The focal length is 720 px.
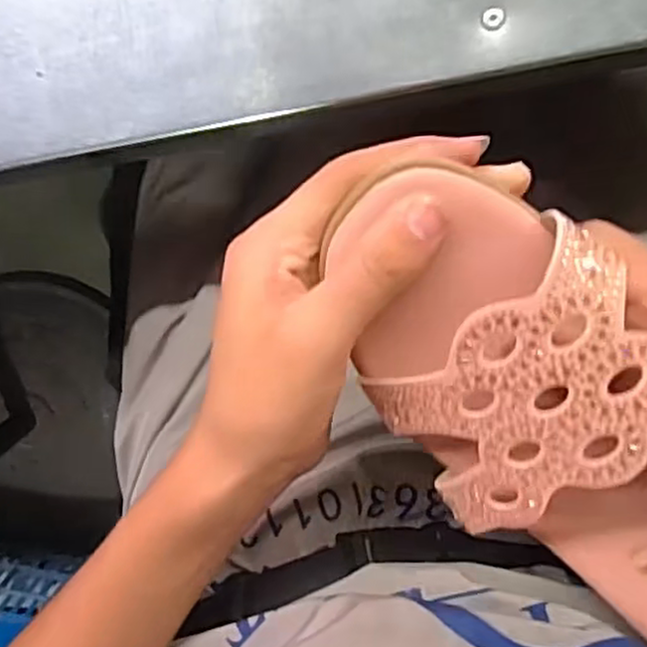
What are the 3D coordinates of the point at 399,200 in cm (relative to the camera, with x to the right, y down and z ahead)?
(2.4, -4.0, 25.1)

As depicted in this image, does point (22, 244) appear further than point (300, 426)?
Yes

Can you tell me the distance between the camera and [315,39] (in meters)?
0.307

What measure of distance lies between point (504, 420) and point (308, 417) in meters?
0.068

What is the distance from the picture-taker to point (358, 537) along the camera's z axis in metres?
0.360

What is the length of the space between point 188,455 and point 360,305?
0.309 feet

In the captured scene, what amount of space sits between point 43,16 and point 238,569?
0.285 meters

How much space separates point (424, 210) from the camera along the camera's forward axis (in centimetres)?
24.8

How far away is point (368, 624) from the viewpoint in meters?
0.266

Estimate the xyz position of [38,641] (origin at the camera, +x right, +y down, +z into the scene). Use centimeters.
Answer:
(-13.0, 14.5, 30.3)

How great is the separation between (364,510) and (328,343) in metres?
0.152

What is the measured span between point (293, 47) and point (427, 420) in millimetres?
161

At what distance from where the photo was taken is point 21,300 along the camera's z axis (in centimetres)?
109.9

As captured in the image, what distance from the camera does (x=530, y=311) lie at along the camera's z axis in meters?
0.241

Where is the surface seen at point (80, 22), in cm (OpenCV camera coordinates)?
(-10.4, -12.4, 30.7)

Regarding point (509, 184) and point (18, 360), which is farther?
point (18, 360)

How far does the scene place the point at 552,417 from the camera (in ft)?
0.817

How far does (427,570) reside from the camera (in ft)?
1.022

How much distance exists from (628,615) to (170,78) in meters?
0.299

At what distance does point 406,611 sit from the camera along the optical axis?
274 mm
